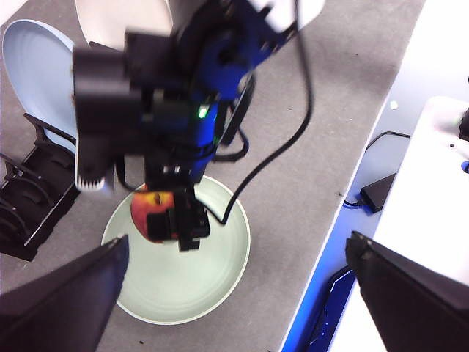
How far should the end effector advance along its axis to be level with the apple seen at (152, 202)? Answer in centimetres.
around 20.1 cm
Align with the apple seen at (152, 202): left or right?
left
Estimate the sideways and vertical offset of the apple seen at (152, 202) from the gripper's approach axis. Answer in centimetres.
left 9.2 cm / down 7.5 cm
